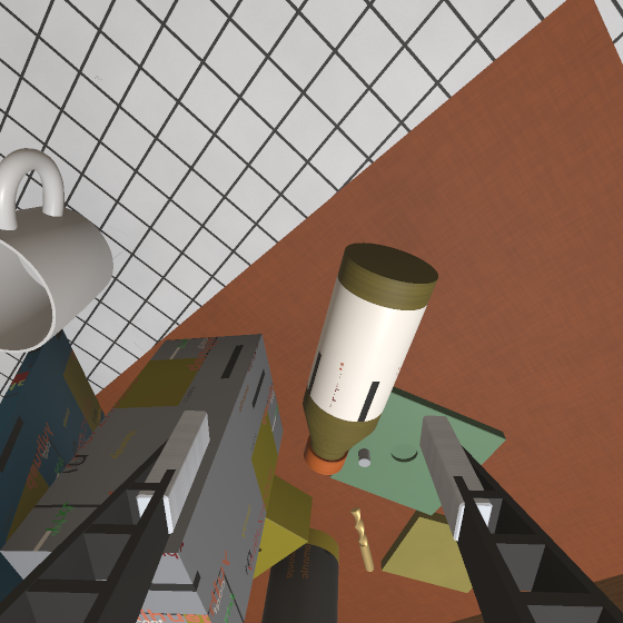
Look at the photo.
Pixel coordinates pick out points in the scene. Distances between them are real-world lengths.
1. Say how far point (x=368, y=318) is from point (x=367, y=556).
28.2 cm
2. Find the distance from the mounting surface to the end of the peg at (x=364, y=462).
1.0 cm
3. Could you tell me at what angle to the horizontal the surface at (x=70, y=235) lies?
85°
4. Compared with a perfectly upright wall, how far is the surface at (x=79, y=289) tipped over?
4°
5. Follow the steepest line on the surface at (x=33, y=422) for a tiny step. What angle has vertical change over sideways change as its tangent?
63°
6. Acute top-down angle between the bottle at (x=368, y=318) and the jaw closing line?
78°
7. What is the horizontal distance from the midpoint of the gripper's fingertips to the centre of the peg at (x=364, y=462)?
13.9 cm
